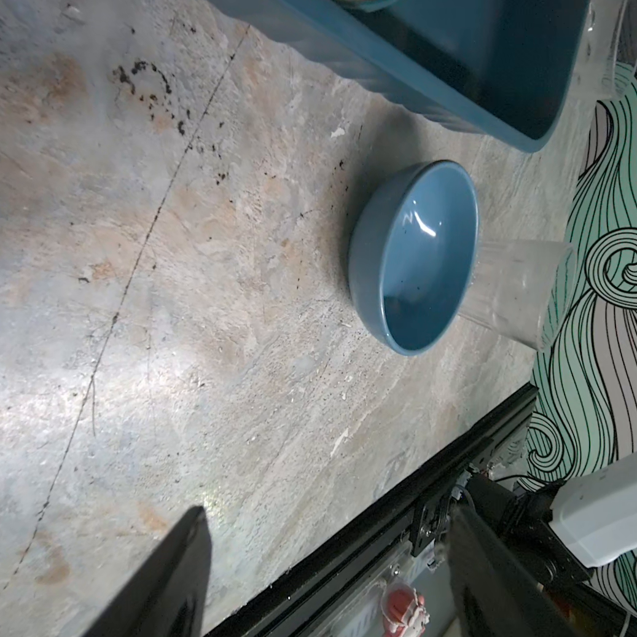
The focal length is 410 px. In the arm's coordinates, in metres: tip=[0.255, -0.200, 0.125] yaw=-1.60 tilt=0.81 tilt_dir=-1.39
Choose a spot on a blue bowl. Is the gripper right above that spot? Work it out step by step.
Blue bowl: pixel (413, 241)
Where the gripper would land: (118, 353)
Offset right in the picture ≈ 0.204 m
Offset up in the picture ≈ 0.015 m
Picture right, in the arm's axes = (cos(yaw), sin(yaw)) = (cos(-1.60), sin(-1.60)) = (-0.029, -1.000)
Picture up, in the arm's axes = (-sin(yaw), cos(yaw)) = (1.000, -0.029)
Move = offset right × picture right + offset up × picture up = 0.204 × (-0.029, -1.000) + 0.015 × (1.000, -0.029) = (0.009, -0.204) m
New position = tip + move = (0.255, -0.200) + (0.009, -0.204) = (0.264, -0.404) m
Length of the move = √(0.009² + (-0.204)²) = 0.204 m
Lined up (within 0.02 m)? 0.204 ≥ 0.02, so no
